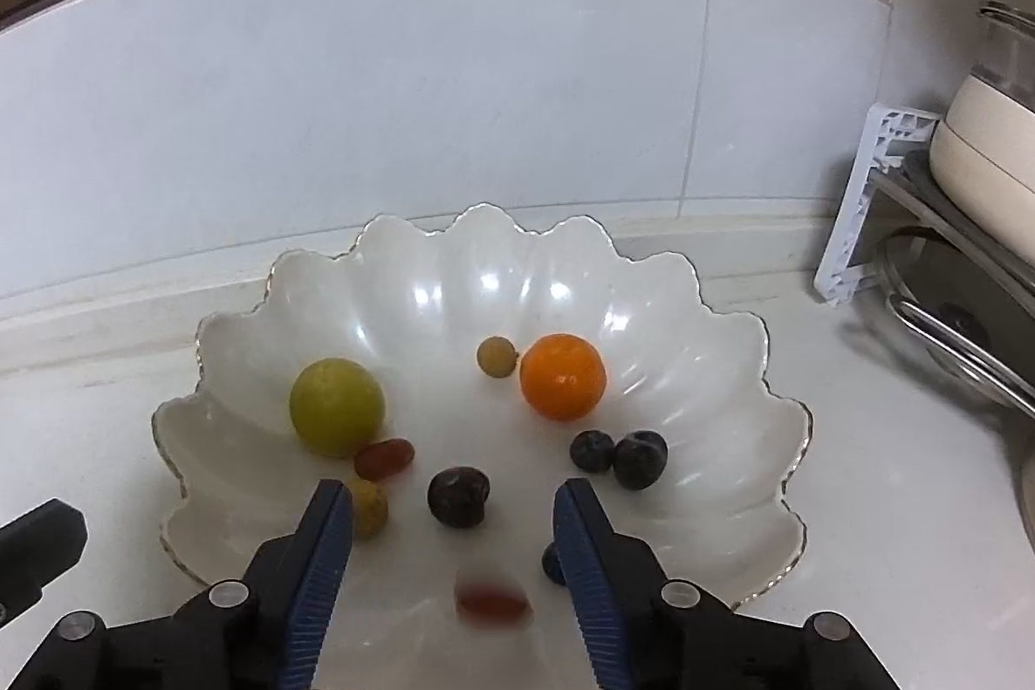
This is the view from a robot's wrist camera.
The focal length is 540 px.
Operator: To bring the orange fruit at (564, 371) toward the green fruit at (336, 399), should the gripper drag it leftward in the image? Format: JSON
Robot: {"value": "yes"}
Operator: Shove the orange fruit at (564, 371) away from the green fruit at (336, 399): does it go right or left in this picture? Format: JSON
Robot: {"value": "right"}
